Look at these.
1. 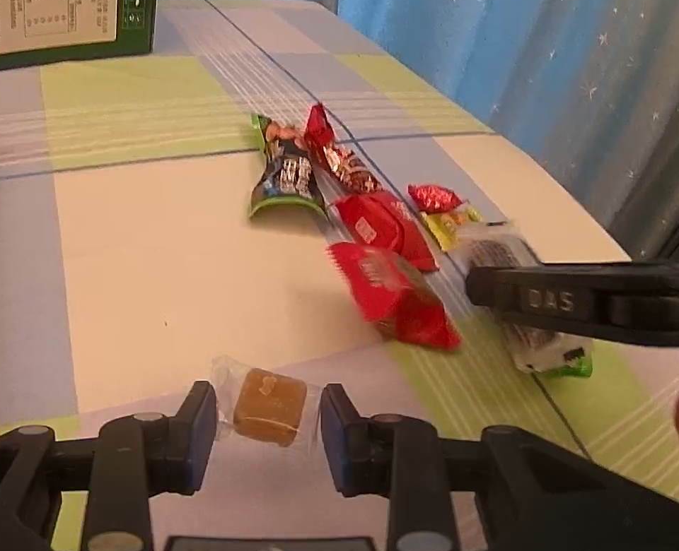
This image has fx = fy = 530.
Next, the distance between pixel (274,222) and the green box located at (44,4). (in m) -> About 0.292 metres.
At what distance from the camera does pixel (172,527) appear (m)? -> Maybe 0.169 metres.
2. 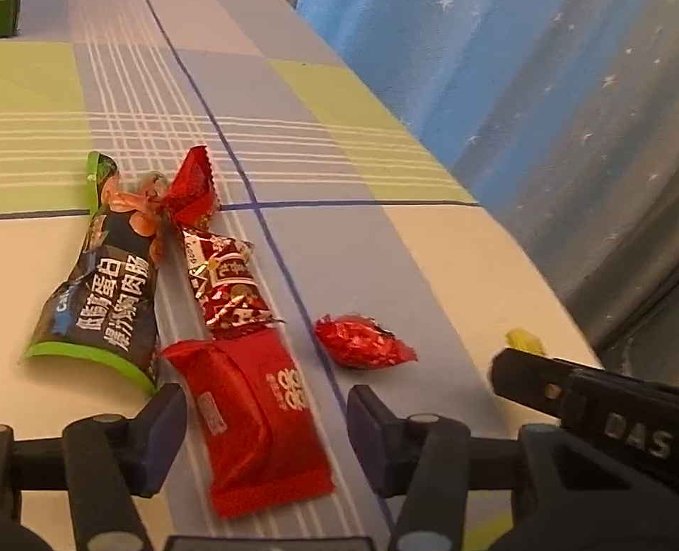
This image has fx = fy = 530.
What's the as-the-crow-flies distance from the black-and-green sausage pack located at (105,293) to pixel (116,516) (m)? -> approx 0.117 metres
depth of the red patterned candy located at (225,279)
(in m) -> 0.194 metres, roughly.
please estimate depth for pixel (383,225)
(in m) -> Around 0.286 metres.
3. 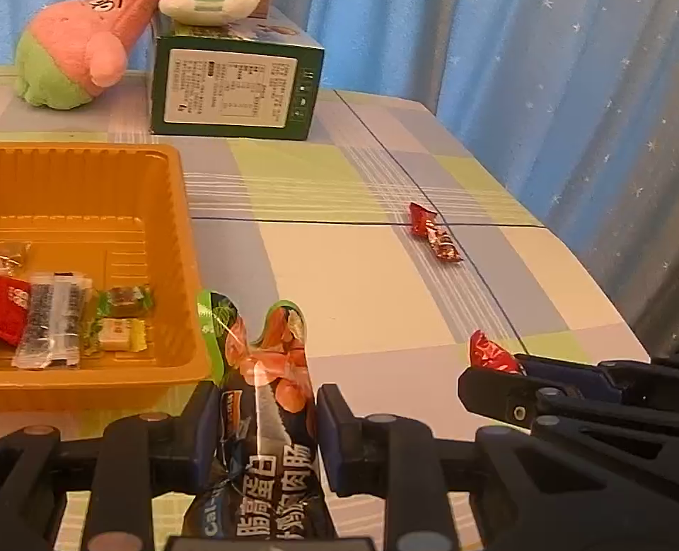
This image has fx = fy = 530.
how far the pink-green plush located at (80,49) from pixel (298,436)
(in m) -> Straight line: 0.597 metres.
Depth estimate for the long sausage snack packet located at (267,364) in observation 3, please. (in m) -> Close to 0.150 metres.
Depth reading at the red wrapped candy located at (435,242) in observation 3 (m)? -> About 0.544 metres from the camera.
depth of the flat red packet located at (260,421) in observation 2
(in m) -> 0.152 metres.
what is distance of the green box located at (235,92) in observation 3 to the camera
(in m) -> Maybe 0.599 metres.
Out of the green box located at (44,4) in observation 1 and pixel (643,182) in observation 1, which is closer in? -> Going with the green box located at (44,4) in observation 1.
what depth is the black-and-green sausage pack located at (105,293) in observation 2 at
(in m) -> Somewhere near 0.167 metres.
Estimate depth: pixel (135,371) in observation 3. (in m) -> Estimated at 0.262 metres.
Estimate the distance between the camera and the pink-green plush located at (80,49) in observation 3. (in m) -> I'd estimate 0.543 metres.
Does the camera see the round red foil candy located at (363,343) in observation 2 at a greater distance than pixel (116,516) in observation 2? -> yep
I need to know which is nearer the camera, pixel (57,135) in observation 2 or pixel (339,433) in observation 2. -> Looks like pixel (339,433) in observation 2.
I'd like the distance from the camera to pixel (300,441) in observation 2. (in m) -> The camera is 0.157 metres from pixel (300,441) in observation 2.
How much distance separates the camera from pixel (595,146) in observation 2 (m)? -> About 0.860 metres from the camera.
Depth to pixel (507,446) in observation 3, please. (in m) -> I'd estimate 0.093 metres.
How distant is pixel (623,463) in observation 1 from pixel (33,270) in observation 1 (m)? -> Just about 0.322 metres.
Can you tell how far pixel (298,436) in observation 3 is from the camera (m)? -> Looks like 0.136 metres.
